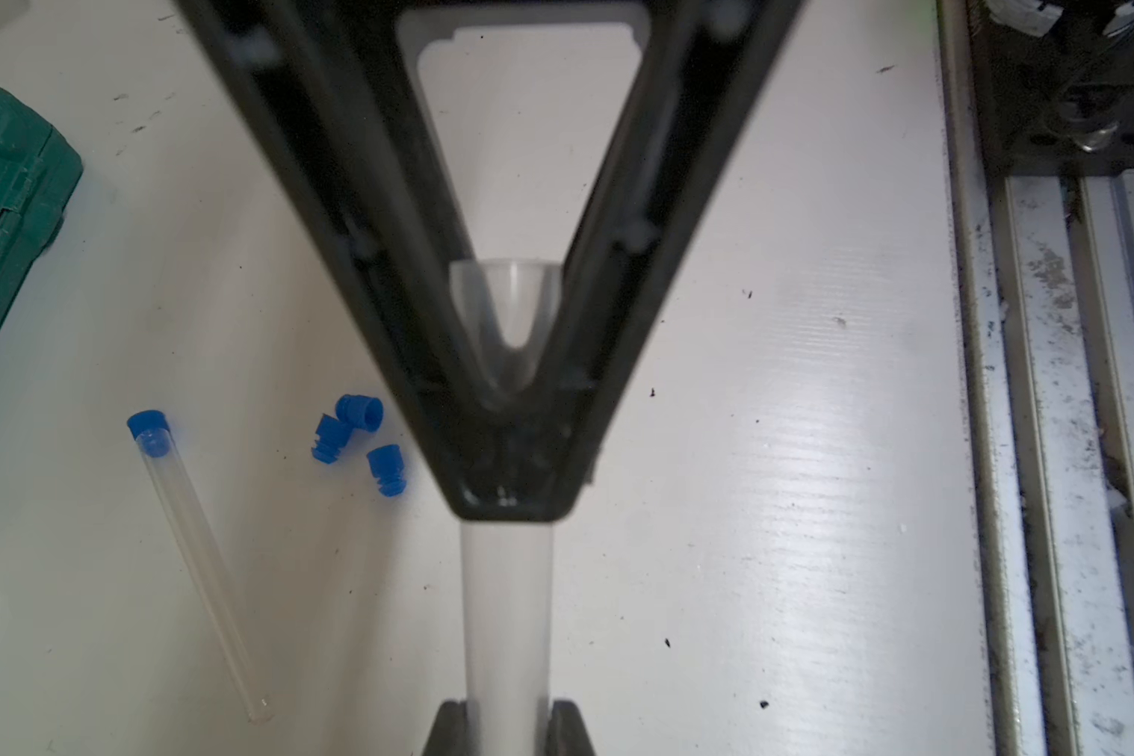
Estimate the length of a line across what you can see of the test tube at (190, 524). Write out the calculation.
Physical size ≈ 16.2 cm
Opposite edges: (144, 412), (270, 718)
Apparent size = √((270 − 144)² + (718 − 412)²) = 331 px
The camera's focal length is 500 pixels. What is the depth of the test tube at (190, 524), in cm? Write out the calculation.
Distance = focal length × physical size / apparent size = 500 × 16.2 / 331 = 24.5 cm
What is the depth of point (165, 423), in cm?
27.0
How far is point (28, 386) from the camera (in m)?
0.294
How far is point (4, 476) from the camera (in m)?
0.279
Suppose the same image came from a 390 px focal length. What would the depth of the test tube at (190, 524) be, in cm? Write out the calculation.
Distance = focal length × physical size / apparent size = 390 × 16.2 / 331 = 19.1 cm
